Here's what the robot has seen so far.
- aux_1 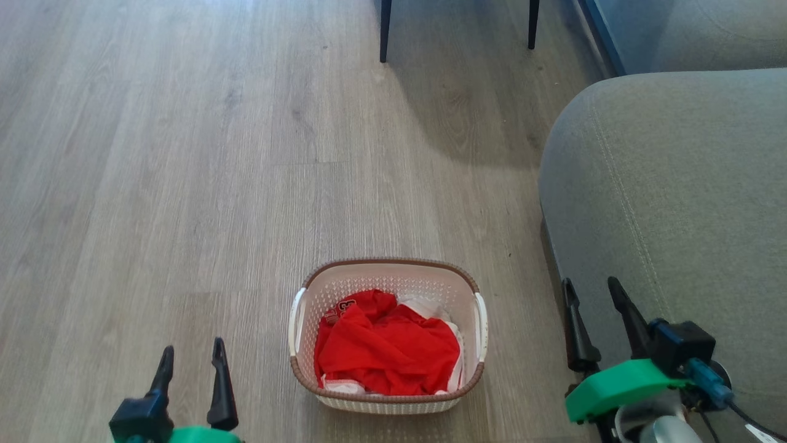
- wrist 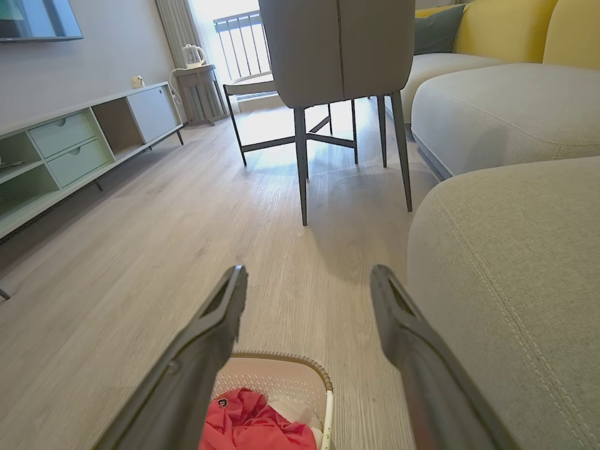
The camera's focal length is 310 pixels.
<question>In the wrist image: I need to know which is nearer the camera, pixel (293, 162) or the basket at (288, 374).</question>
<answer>The basket at (288, 374), it seems.</answer>
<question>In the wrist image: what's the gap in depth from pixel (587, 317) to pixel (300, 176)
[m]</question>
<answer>Roughly 0.87 m.</answer>
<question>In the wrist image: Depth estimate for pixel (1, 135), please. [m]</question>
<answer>It's roughly 1.30 m from the lens.</answer>
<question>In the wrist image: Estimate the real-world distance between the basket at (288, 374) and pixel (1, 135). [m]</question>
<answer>1.64 m or so.</answer>
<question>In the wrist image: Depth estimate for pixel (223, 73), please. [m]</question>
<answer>It's 3.12 m away.</answer>
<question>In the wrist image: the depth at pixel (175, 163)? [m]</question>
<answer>2.22 m.</answer>
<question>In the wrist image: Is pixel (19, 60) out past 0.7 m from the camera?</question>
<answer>yep</answer>
